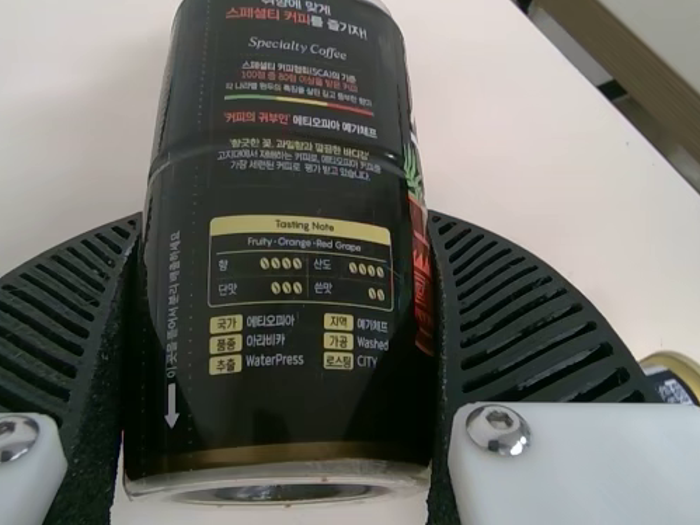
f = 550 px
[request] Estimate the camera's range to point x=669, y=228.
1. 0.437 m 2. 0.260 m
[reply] 2
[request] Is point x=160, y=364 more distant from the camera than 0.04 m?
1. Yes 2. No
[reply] 1
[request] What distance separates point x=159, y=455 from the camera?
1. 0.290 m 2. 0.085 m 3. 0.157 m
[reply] 2
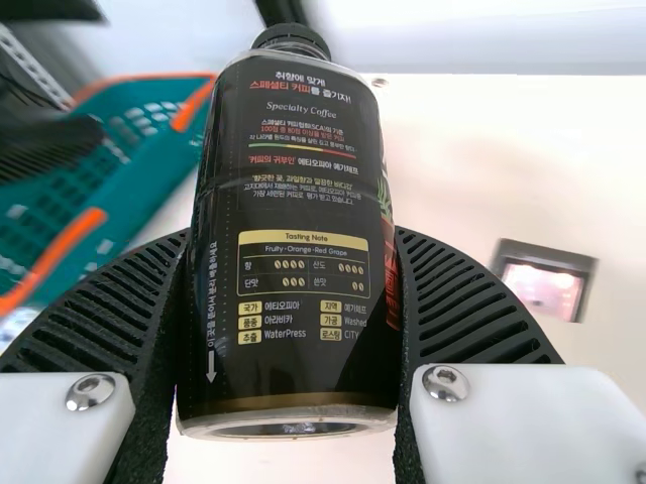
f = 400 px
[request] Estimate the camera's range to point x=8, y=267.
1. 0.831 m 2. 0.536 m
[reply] 2
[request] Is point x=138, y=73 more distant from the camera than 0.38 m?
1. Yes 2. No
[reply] 1
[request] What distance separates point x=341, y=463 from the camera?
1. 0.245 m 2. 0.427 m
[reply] 1
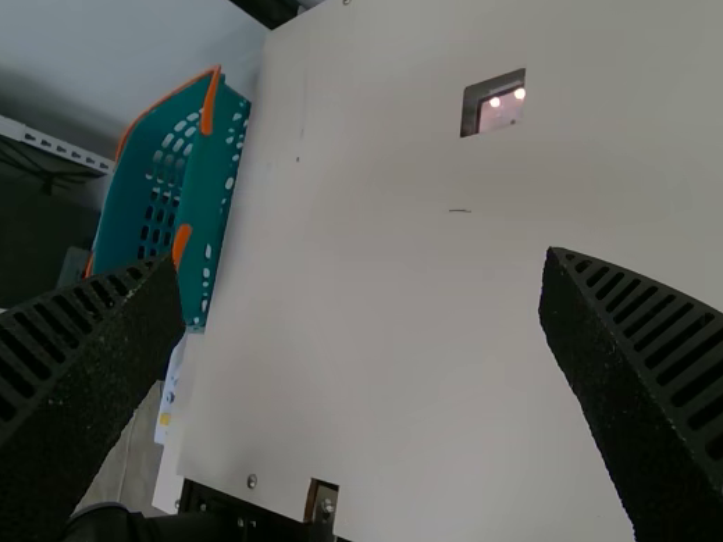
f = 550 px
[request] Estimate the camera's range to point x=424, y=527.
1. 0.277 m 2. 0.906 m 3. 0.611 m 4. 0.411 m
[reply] 4
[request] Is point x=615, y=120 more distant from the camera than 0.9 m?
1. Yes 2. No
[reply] 2
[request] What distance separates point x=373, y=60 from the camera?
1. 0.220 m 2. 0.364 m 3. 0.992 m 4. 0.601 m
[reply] 4
